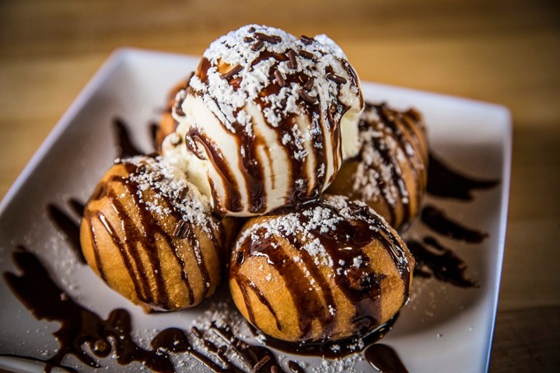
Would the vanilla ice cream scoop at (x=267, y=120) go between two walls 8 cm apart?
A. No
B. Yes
B.
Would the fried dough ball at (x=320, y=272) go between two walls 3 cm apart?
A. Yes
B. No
B.
